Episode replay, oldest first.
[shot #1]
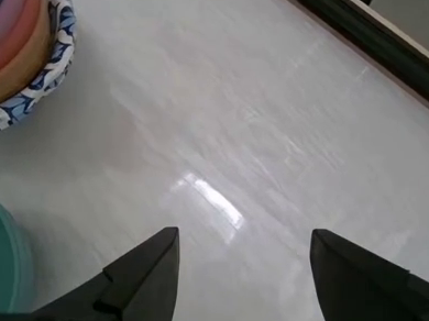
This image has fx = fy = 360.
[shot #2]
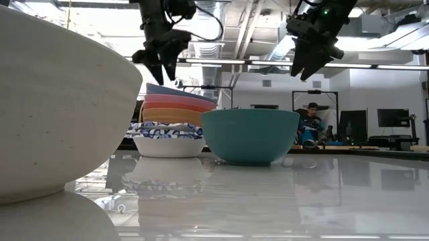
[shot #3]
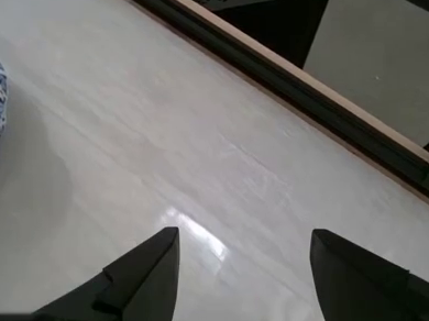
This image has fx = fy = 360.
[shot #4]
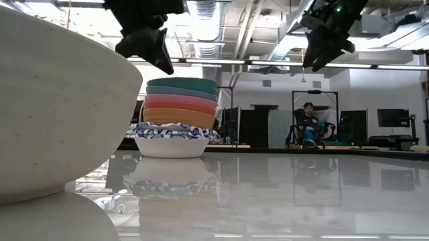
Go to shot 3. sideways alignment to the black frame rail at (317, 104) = Right: 10.2 centimetres.
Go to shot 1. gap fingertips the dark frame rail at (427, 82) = 31.0 centimetres.
